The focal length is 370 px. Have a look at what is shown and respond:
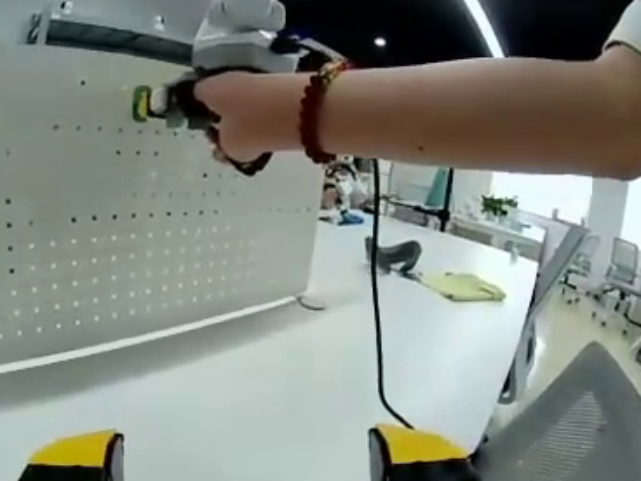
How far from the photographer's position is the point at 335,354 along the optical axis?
0.53 meters

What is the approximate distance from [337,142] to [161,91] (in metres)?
0.19

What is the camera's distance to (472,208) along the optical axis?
3.95 metres

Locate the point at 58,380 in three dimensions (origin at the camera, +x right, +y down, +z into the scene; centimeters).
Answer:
(-29.2, 16.1, 31.8)

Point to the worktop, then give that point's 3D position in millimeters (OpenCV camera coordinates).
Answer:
(194,427), at (-120, 189, 320)

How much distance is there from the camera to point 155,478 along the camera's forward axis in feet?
0.79

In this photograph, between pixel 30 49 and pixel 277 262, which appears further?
pixel 277 262

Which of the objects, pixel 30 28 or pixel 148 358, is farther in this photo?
pixel 30 28

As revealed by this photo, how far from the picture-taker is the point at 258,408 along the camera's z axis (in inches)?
14.74

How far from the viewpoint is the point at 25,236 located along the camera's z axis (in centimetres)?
29.7

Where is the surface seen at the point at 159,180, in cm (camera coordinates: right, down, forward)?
(-19.7, -7.7, 42.1)

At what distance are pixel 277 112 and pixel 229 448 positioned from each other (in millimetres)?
297

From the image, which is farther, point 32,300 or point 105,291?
point 105,291

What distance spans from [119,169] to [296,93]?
0.860 feet

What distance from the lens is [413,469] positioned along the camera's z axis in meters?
0.08

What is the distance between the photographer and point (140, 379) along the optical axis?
1.221 ft

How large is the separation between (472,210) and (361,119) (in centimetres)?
408.0

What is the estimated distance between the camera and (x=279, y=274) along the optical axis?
0.66m

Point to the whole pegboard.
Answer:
[74,208]
